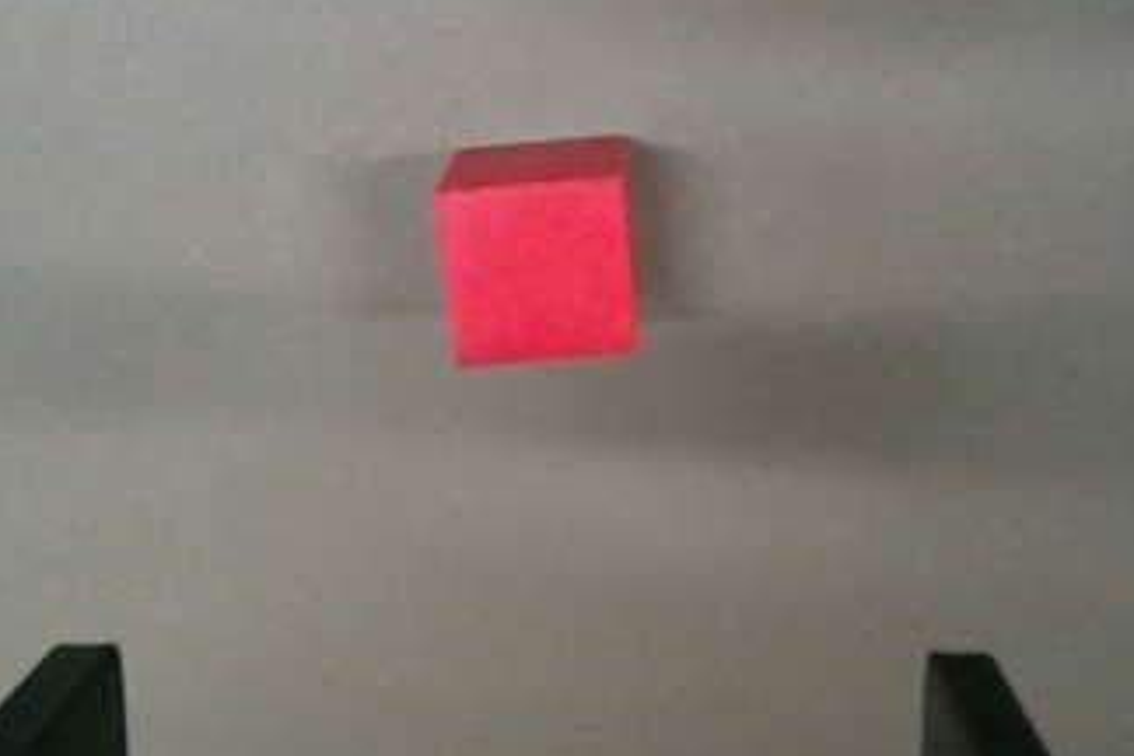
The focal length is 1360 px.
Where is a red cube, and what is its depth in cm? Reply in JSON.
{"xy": [537, 218], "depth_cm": 23.7}
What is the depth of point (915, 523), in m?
0.287
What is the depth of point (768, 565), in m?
0.292
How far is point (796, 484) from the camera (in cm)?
28.6
